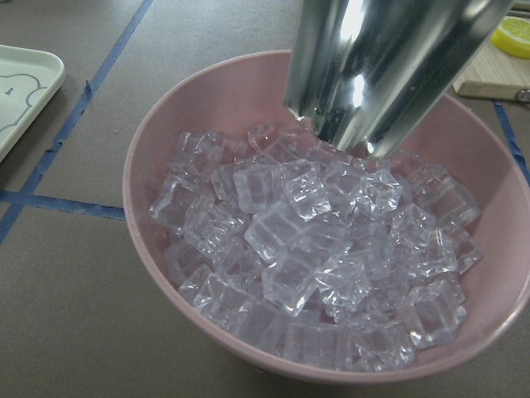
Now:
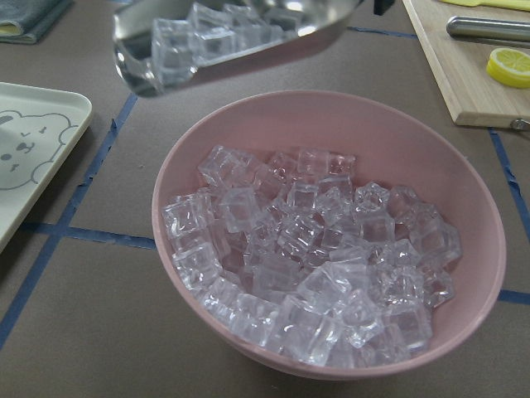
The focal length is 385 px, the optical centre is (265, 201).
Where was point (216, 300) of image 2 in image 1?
moved
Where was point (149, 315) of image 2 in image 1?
[120, 291]
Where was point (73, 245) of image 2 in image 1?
[37, 215]
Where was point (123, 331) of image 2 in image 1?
[90, 308]
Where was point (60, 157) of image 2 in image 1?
[25, 120]
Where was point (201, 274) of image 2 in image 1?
moved
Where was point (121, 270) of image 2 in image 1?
[90, 242]
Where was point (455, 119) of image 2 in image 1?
[457, 89]
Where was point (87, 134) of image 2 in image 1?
[58, 97]
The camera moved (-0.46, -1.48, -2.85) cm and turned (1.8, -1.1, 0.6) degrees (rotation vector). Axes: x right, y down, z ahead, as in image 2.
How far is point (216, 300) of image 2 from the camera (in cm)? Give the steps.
In image 1: it moved, so can't triangulate
Depth ≈ 19.5 cm
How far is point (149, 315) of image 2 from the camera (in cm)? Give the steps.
In image 1: (120, 291)
Lens distortion: small
With the camera's turn undone = (120, 291) rotated by (-1.8, 1.1, -0.6) degrees = (128, 305)
Shift in x = 128 - 149 = -21 px
Pixels from centre = 128 - 265 = -137 px
Depth = (focal length · move right - pixels from centre · move ahead) / shift = (385 · (-0.46) - (-137) · (-2.85)) / (-21) = (-177.1 - 390.45) / (-21) = -567.55 / (-21) = 27.0 cm
